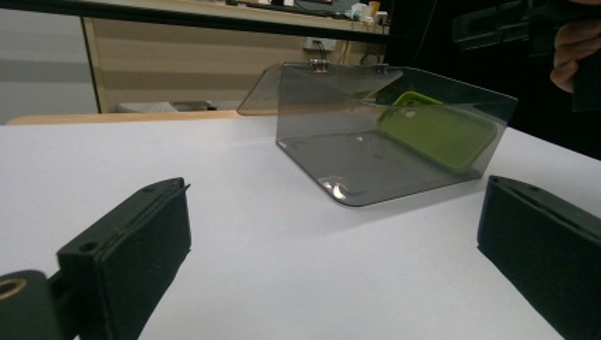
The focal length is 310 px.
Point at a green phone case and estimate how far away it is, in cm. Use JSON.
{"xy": [442, 131], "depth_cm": 29.2}
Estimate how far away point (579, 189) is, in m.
0.385
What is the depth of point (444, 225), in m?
0.278
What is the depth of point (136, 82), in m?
1.279
